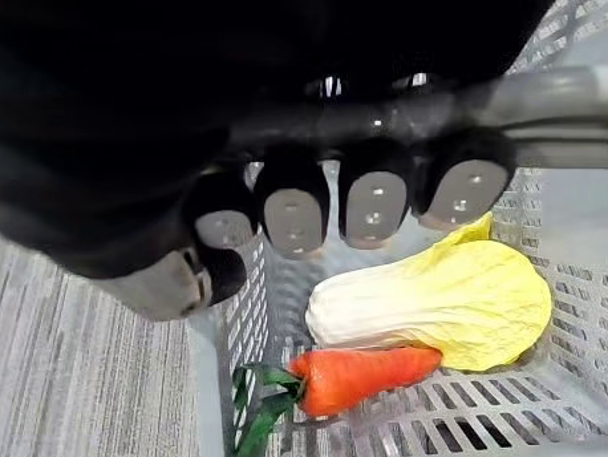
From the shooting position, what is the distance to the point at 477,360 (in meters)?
0.33

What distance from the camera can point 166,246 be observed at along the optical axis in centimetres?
8.3

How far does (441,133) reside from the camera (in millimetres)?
85

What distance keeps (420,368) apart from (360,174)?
10.80 inches

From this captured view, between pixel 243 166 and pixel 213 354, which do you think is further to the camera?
pixel 213 354

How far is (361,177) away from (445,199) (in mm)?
21

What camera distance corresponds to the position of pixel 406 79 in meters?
0.08

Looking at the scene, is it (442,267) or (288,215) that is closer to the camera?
(288,215)

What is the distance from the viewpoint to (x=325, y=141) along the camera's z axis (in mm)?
87

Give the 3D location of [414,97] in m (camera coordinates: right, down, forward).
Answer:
(0.022, -0.025, 0.081)

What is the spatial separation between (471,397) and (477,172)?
10.25 inches

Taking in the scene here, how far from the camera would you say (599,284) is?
26.5 cm

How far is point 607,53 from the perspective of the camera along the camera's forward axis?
0.26 meters

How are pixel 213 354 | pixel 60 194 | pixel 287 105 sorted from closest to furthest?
pixel 60 194 < pixel 287 105 < pixel 213 354

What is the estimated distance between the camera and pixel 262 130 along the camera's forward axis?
0.08 m

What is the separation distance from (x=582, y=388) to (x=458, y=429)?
9.8cm

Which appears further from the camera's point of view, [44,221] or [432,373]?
[432,373]

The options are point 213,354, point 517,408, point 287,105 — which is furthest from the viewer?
point 517,408

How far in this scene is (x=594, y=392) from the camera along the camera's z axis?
266 millimetres

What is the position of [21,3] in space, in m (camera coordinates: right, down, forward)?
(-0.029, -0.023, 0.042)

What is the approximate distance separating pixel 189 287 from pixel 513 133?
0.260 feet

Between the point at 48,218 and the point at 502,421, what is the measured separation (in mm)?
287

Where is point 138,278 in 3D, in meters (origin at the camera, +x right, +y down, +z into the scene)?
(-0.036, 0.011, 0.085)
